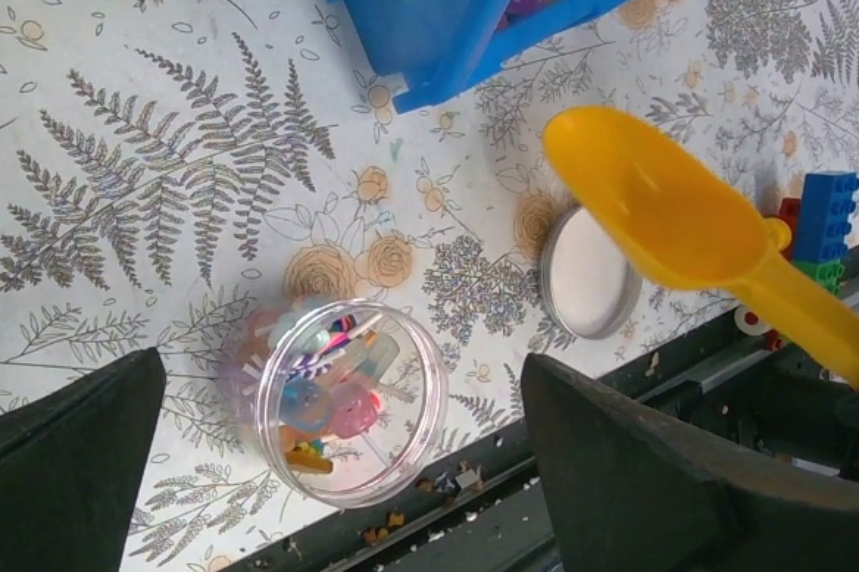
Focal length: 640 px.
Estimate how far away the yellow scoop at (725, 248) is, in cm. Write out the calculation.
Real span ≈ 4.9 cm
Edges: (693, 289), (755, 210)
Span in the image = sqrt((755 - 693)^2 + (289 - 210)^2) = 100 px
Distance = focal length * real span / span in the image = 640 * 4.9 / 100 = 31.4 cm
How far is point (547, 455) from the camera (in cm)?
12.8
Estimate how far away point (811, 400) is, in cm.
45.2
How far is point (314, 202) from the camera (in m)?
0.302
